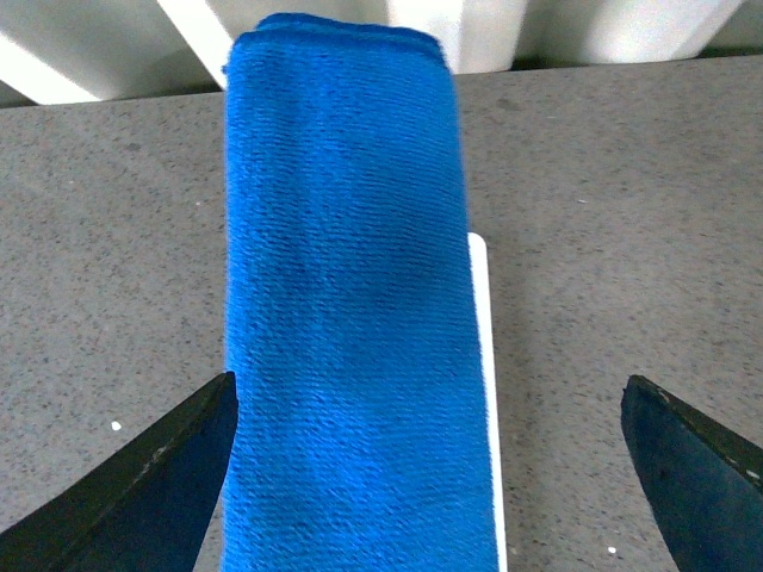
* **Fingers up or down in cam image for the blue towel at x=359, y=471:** Down.
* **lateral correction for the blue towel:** Left 1.6 centimeters.
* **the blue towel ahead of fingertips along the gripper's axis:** 2.9 centimeters.
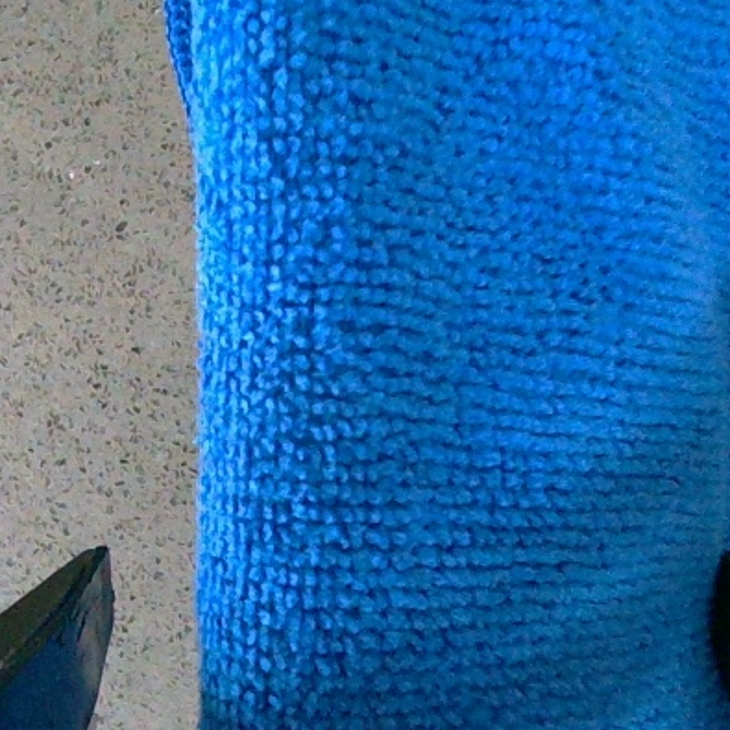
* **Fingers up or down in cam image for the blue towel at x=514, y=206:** Up.
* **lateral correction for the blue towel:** Right 1.0 centimeters.
